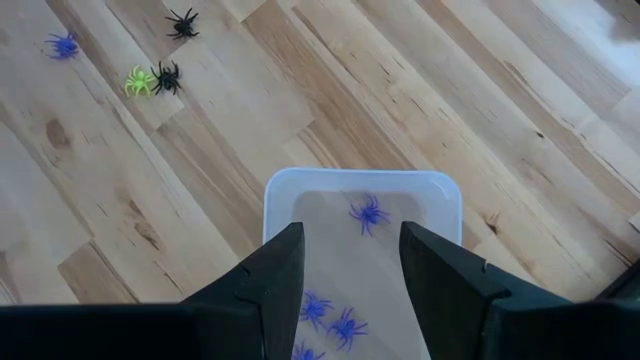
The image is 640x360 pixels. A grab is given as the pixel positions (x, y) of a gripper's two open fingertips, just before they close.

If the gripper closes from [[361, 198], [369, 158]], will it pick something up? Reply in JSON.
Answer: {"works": true}

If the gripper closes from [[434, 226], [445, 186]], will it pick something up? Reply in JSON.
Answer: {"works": false, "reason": "finger_hits_object"}

